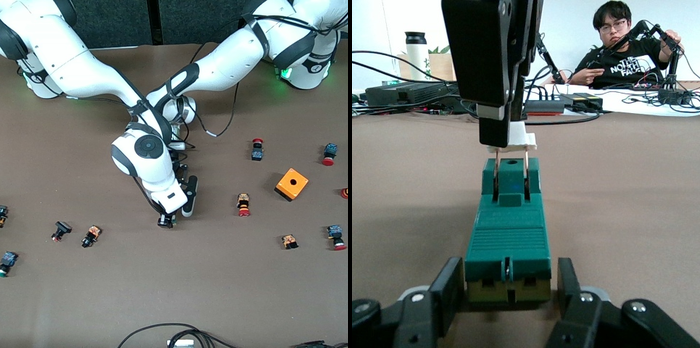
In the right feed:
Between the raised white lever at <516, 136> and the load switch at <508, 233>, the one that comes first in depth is the load switch.
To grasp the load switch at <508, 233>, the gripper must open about 4.3 centimeters.
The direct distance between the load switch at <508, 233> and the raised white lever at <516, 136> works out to 8.8 centimeters.
